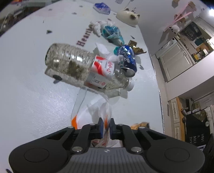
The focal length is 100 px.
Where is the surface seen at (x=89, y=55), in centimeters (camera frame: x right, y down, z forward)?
(-3.7, -9.0, 19.9)

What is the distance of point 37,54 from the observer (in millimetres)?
207

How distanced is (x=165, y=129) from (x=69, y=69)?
1.752m

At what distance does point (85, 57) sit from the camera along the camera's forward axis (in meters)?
0.193

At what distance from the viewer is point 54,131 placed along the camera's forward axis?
0.545 feet

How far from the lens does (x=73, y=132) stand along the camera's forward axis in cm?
9.0

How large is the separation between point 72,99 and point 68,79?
52 millimetres

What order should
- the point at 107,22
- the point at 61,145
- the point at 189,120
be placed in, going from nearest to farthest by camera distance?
the point at 61,145 < the point at 107,22 < the point at 189,120

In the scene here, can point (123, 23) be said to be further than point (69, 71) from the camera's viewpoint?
Yes

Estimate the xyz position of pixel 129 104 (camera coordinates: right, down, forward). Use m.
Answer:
(0.064, 0.022, 0.276)

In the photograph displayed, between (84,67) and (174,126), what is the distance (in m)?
1.921

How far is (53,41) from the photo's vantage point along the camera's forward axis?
0.246 m

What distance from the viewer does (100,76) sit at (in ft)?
0.677

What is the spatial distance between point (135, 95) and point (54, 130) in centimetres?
24.5

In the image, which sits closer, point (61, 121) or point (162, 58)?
point (61, 121)

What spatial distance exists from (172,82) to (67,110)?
2.200 m

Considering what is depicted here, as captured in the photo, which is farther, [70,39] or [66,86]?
[70,39]

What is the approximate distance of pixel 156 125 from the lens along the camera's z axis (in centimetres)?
29.6

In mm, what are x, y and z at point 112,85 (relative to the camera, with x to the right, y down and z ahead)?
(13, -28, 233)

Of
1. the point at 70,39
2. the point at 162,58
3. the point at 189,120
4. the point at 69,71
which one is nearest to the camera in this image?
the point at 69,71

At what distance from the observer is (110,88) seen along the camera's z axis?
246 mm

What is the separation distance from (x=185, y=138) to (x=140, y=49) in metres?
1.741

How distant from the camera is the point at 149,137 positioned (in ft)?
0.240
